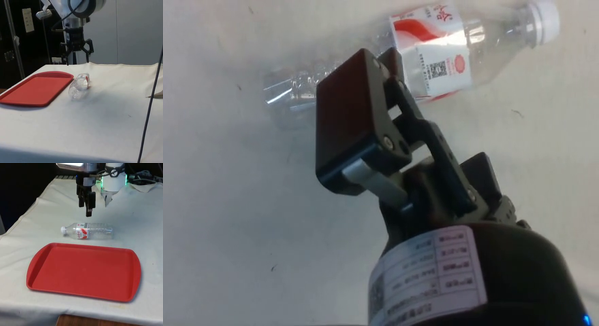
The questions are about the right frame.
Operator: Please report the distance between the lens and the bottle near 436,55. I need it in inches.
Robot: 11.7 inches.
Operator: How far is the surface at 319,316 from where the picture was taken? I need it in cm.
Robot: 58.4 centimeters.
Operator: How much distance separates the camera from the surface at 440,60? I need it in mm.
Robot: 299 millimeters.
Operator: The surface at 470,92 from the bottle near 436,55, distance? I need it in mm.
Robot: 96 millimeters.
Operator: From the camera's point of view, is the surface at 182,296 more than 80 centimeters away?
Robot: No.
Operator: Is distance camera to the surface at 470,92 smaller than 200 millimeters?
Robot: No.
